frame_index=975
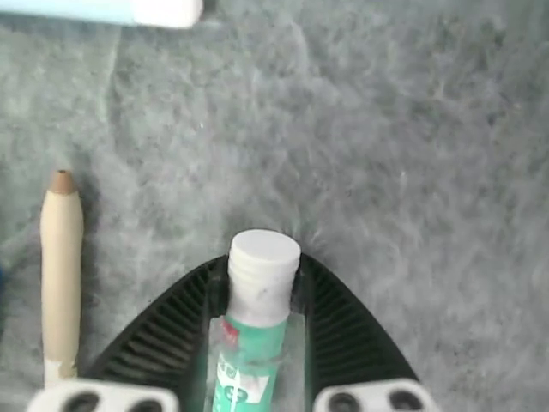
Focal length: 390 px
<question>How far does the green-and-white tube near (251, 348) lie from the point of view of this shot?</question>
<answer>4.6 in</answer>
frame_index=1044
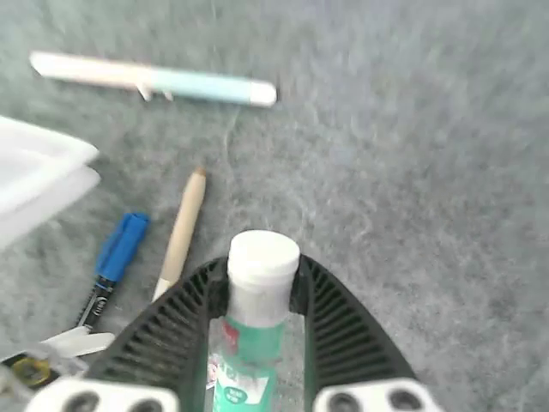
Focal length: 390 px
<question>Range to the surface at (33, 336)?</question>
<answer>9.1 in</answer>
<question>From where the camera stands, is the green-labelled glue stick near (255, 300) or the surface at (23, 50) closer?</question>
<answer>the green-labelled glue stick near (255, 300)</answer>
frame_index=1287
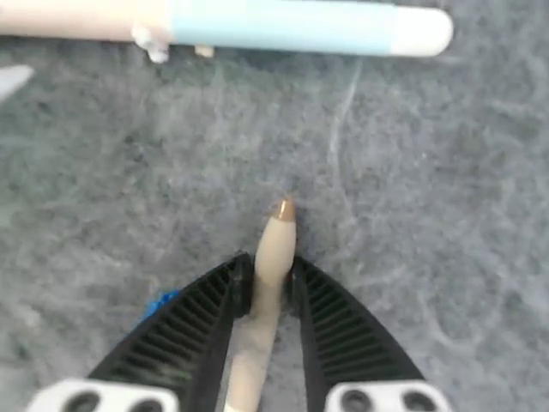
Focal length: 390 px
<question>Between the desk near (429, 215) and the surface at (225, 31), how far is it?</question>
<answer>3.0 in</answer>
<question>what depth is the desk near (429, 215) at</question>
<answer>4.4 in</answer>
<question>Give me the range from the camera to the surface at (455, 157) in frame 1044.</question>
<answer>9.2 in</answer>
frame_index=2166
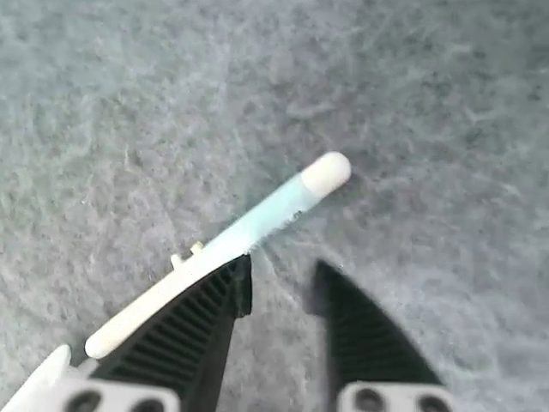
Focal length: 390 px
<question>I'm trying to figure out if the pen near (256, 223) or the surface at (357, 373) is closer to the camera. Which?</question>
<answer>the surface at (357, 373)</answer>
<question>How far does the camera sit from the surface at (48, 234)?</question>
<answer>7.2 in</answer>
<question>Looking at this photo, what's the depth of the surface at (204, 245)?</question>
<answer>6.0 in</answer>
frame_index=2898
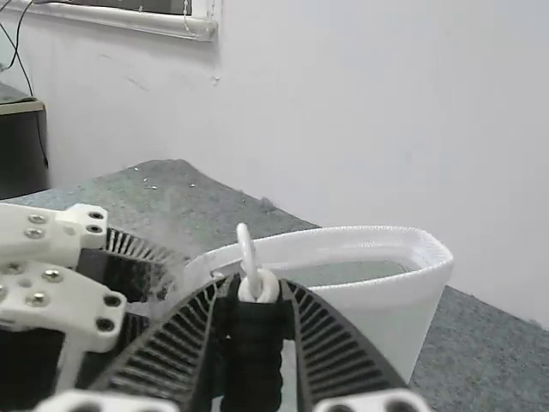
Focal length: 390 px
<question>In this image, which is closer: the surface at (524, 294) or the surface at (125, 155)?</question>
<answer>the surface at (524, 294)</answer>
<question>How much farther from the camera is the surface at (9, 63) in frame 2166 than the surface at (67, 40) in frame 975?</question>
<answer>2.9 in</answer>
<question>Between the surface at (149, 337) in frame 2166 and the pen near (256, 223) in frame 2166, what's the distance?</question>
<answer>2.4 in</answer>
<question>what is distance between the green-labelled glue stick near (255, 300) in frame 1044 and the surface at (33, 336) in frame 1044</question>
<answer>7.5 in</answer>
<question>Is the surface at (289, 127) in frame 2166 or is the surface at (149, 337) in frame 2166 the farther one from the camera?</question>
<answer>the surface at (289, 127) in frame 2166</answer>
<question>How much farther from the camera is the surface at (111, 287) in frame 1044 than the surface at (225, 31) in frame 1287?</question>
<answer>4.8 in</answer>
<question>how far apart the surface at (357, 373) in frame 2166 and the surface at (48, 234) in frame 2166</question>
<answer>6.4 in</answer>
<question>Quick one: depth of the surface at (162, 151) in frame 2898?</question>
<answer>30.9 in</answer>
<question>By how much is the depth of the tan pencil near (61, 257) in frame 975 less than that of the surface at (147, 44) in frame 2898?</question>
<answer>22.9 in</answer>
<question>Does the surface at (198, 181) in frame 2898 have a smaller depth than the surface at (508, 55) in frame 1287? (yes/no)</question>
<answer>no</answer>
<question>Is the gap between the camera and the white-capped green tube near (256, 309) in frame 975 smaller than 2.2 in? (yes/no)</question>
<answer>no</answer>
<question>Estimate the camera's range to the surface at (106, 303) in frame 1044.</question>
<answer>8.9 in</answer>
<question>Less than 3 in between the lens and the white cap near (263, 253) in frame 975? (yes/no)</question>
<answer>no</answer>
